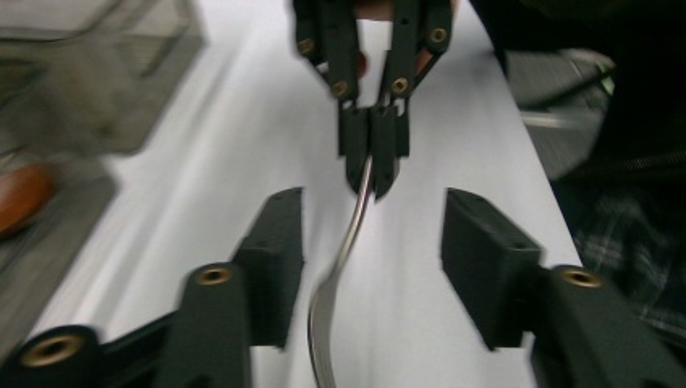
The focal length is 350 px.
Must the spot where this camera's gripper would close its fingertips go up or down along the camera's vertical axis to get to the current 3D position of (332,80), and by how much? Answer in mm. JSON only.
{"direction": "up", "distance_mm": 53}

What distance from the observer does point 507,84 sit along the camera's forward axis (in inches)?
10.96

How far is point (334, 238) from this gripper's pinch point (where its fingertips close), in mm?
78

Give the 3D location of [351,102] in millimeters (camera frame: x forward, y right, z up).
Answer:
(146, 4, 38)

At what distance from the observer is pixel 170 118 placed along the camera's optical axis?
244 mm

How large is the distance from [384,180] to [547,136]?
3.993 ft

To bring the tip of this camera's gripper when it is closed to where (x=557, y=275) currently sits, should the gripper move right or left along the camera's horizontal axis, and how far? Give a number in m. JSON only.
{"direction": "right", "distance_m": 0.031}

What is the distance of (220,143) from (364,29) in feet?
0.602

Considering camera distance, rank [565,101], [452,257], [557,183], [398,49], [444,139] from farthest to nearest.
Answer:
[565,101], [557,183], [444,139], [398,49], [452,257]

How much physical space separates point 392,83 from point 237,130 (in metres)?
0.134

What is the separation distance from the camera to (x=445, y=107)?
10.17 inches

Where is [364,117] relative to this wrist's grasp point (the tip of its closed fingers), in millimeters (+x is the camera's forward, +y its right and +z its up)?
(32, -1, 39)

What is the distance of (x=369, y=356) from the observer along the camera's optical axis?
151 mm

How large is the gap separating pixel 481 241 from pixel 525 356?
106 millimetres

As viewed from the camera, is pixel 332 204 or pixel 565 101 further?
pixel 565 101

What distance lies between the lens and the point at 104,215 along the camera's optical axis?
0.632ft

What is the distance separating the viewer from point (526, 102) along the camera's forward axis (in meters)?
1.234

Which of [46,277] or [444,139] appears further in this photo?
[444,139]

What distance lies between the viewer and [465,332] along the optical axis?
0.159m

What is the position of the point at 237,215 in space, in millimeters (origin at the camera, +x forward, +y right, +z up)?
(195, -59, -12)

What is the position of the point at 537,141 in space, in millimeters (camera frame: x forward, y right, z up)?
(1139, 634, 172)

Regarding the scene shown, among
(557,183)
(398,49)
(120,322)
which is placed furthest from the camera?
(557,183)

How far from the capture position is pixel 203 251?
0.181 metres

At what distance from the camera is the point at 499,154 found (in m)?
0.230

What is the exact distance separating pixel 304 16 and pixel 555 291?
4.97 inches
